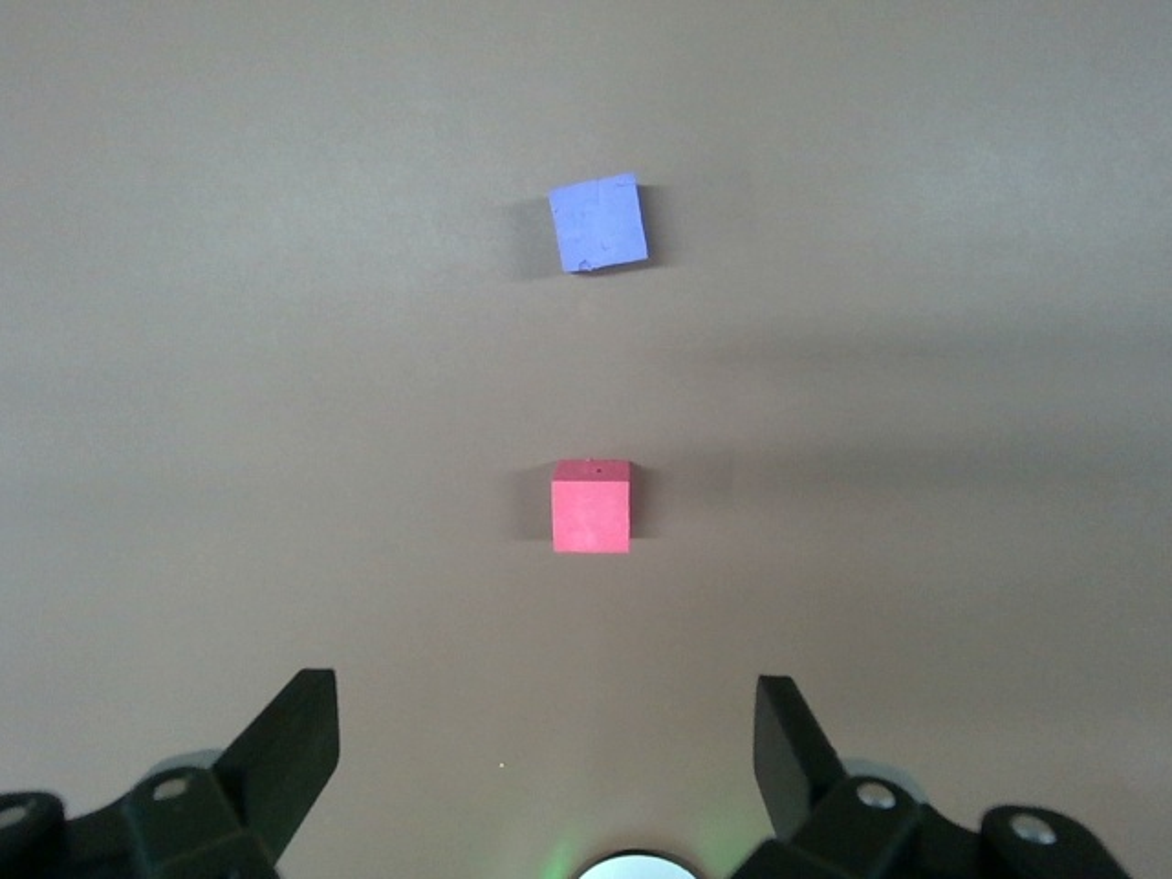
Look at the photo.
Query: I'm about to grab the red-pink cube at column 592, row 489. How wide is it?
(A) 3 centimetres (B) 6 centimetres
Result: (B) 6 centimetres
Query: How much is the width of the purple-blue cube at column 596, row 211?
(A) 6 centimetres (B) 8 centimetres
Result: (A) 6 centimetres
Query: Along the viewing direction, how far away is the purple-blue cube at column 596, row 211?
(A) 23 centimetres (B) 34 centimetres (C) 50 centimetres
Result: (C) 50 centimetres
Query: Let me know the depth of the red-pink cube at column 592, row 489.
(A) 158 centimetres (B) 93 centimetres (C) 55 centimetres
Result: (C) 55 centimetres
